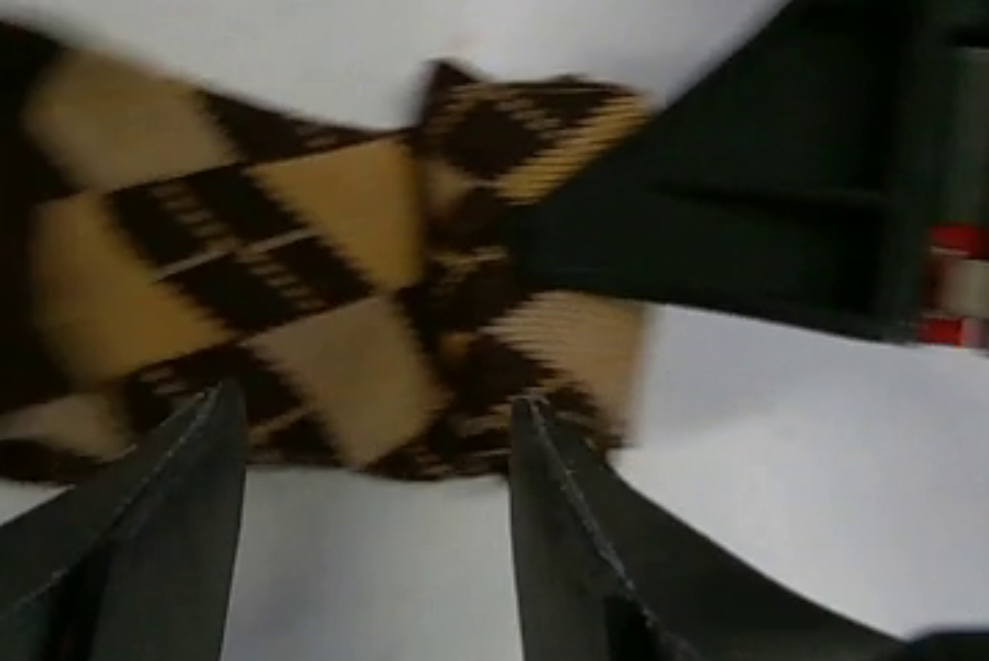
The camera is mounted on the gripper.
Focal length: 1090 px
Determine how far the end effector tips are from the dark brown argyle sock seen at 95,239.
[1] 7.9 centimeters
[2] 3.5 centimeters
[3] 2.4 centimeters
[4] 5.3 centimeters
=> 1
